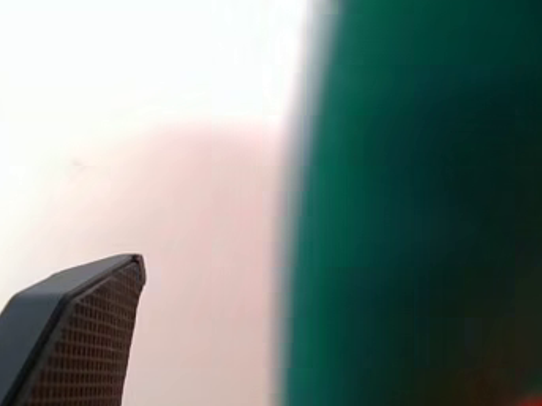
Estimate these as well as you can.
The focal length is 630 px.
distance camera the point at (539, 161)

Measured from the camera, the point at (539, 161) is 0.070 m away.

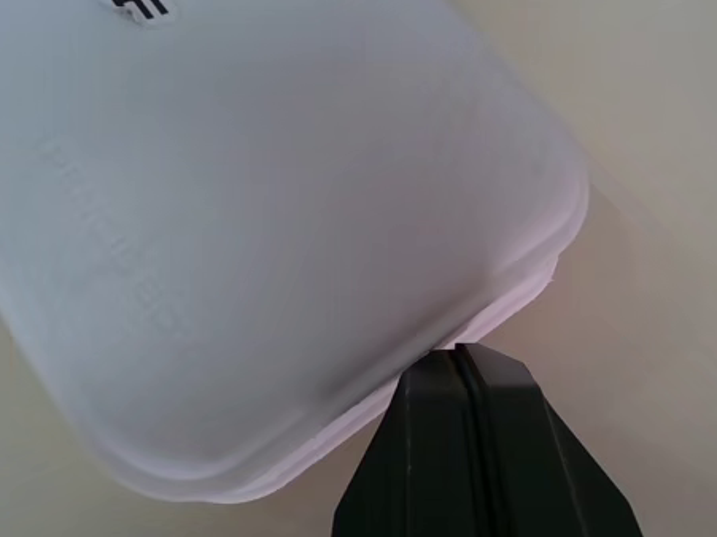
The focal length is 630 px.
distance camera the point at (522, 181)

Measured from the camera, the point at (522, 181) is 0.095 m away.

